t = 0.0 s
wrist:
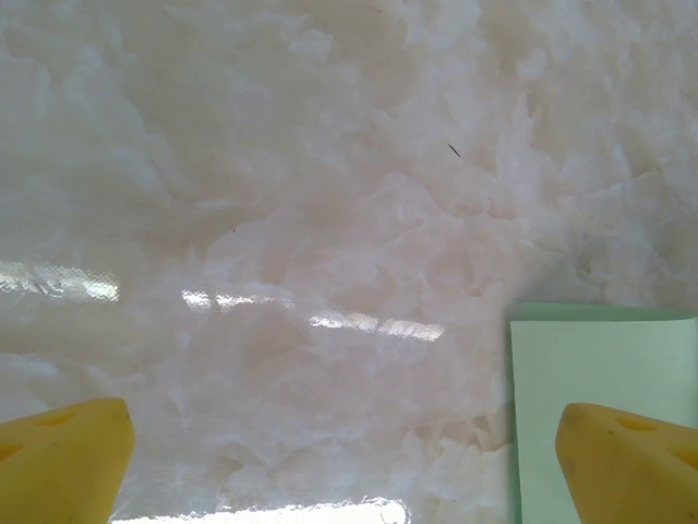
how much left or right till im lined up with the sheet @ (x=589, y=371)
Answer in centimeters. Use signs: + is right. +12.1
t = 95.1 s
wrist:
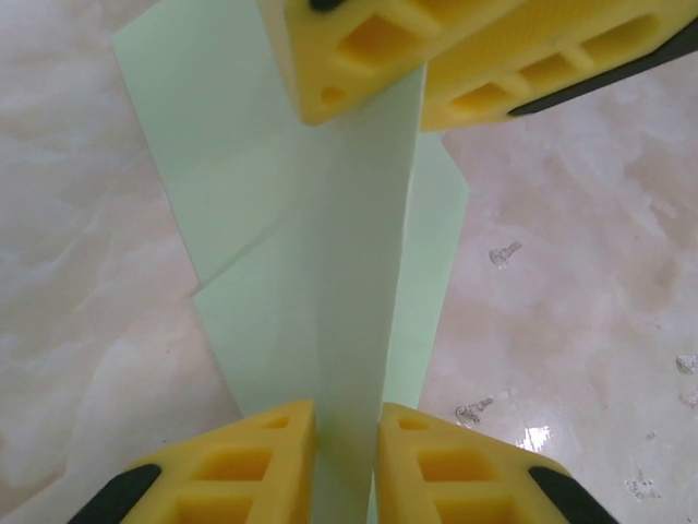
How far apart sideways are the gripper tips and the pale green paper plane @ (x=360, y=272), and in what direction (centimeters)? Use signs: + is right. +0.3
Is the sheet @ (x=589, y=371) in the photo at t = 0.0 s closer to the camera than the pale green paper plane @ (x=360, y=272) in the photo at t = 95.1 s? no
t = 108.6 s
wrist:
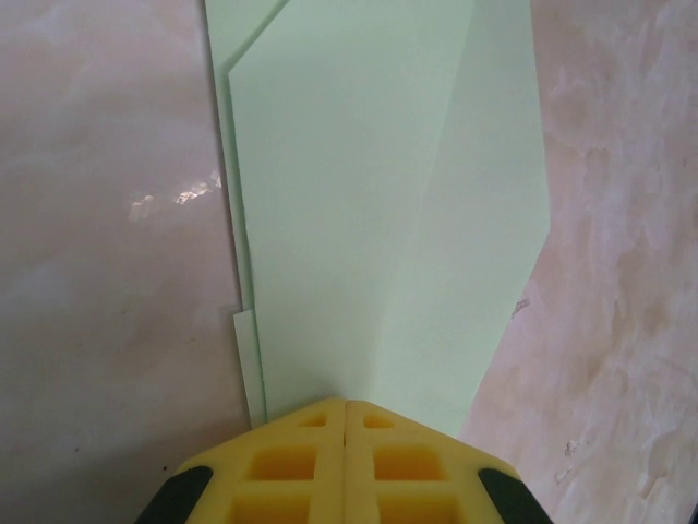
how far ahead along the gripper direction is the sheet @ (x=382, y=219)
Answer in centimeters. 2.1
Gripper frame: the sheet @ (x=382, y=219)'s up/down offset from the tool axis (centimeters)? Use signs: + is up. +3.9
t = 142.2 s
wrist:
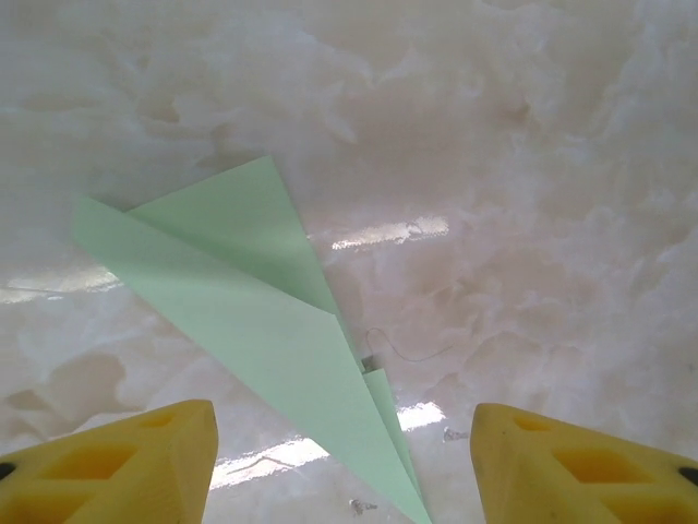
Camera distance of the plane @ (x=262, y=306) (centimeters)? 17.3
